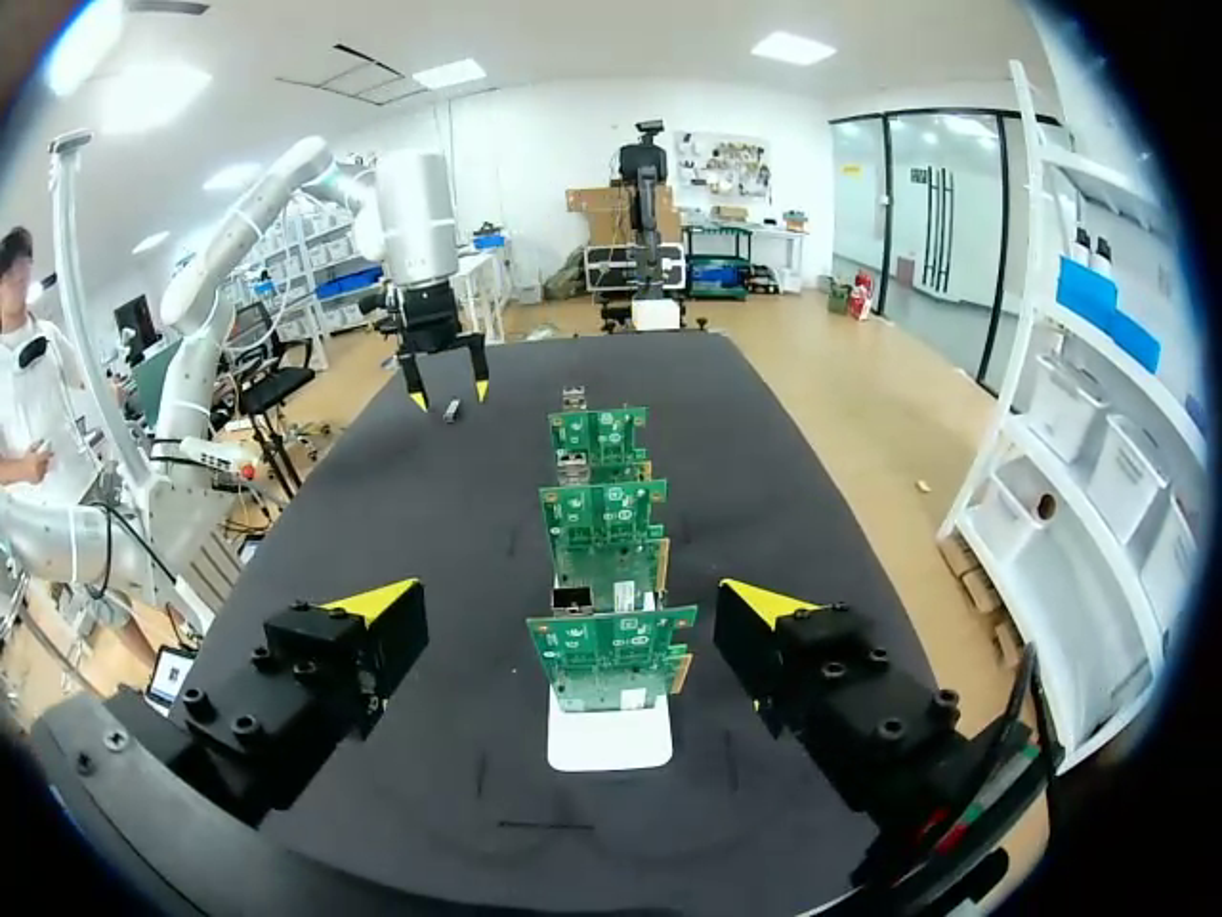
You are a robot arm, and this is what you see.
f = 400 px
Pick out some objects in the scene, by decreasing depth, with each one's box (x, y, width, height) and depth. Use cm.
cardboard box: [567, 185, 115, 60], 303.2 cm
black office chair: [231, 302, 84, 193], 159.6 cm
green circuit board: [550, 407, 101, 76], 27.4 cm
white plastic base: [548, 690, 124, 82], 20.5 cm
green circuit board: [527, 606, 170, 107], 15.9 cm

